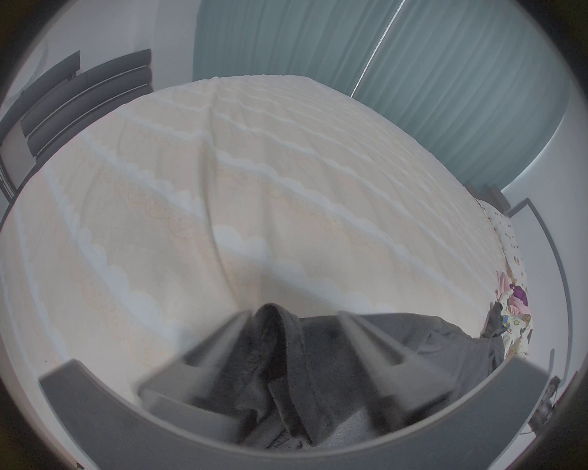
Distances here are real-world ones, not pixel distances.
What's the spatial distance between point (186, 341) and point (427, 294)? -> 0.215 m
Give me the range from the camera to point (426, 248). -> 0.175 m
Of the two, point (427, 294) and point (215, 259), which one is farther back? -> Point (427, 294)
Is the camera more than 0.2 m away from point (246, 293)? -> No
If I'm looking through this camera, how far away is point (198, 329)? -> 0.073 m
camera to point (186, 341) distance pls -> 0.066 m
